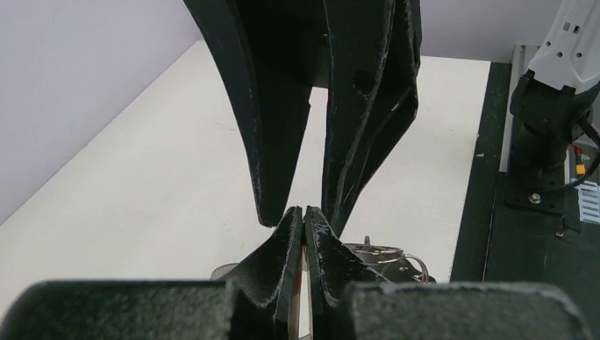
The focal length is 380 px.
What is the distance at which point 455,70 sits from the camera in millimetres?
707

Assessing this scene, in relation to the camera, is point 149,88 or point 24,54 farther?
point 149,88

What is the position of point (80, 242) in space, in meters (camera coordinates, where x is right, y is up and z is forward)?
(-0.340, -0.112, 0.594)

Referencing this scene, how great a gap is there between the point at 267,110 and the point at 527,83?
0.408 meters

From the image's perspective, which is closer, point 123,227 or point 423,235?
point 423,235

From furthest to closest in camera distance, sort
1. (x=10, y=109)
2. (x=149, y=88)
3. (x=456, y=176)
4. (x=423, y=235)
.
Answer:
(x=149, y=88) > (x=10, y=109) > (x=456, y=176) > (x=423, y=235)

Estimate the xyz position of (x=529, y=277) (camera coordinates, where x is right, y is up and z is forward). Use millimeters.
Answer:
(262, -122, 424)

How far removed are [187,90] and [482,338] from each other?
0.865 m

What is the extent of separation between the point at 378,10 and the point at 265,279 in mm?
84

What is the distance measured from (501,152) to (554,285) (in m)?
0.212

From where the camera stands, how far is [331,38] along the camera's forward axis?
0.404 ft

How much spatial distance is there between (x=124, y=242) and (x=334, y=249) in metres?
0.557

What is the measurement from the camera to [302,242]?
115 mm

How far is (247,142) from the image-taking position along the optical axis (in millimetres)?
172

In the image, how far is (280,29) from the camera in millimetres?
159

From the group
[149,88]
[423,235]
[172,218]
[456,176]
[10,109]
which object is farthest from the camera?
[149,88]

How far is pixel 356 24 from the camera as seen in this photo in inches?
4.65

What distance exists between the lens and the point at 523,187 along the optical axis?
499mm

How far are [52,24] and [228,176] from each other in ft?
1.353

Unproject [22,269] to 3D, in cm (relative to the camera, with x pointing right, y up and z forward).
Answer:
(-41.9, -14.9, 58.0)

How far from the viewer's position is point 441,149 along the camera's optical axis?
580mm

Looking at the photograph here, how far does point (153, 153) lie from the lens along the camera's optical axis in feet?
2.326
